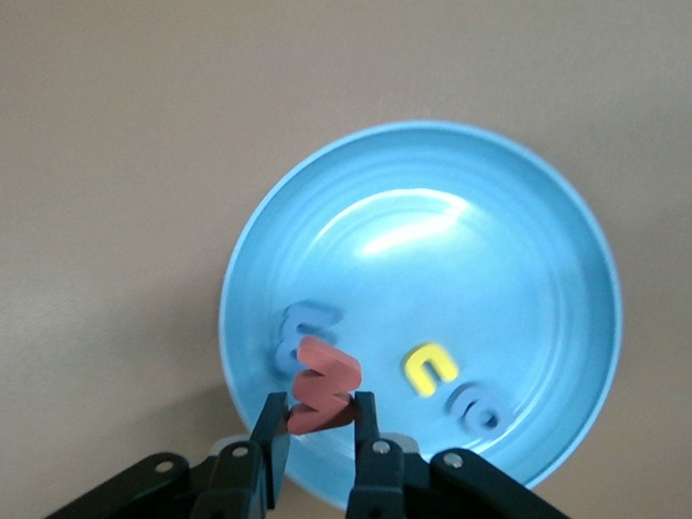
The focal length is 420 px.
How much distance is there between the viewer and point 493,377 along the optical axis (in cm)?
22.5

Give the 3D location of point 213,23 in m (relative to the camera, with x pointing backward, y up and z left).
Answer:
(-0.220, 0.126, 0.071)

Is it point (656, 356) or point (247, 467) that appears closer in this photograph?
point (247, 467)

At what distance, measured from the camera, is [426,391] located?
21.8 cm

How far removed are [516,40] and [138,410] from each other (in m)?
0.286

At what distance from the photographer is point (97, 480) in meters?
0.226

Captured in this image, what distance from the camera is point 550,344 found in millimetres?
223

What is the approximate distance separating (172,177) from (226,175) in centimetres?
2.9

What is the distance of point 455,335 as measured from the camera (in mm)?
224

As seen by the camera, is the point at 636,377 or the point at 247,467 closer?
the point at 247,467

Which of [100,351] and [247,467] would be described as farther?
[100,351]

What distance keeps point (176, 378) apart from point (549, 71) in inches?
10.31

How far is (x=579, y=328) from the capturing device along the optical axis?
21.7 cm

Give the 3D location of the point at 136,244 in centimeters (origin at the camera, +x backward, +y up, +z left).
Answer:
(-22.3, 0.9, 11.3)

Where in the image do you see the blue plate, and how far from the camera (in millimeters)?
(541, 249), 219 millimeters

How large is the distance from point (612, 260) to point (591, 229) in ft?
0.065

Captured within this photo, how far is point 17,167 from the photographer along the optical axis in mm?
220

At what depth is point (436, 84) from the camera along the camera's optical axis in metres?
0.224

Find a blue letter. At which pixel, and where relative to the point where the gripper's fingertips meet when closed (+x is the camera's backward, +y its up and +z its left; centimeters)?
(475, 409), offset (-5.8, -1.9, -7.8)
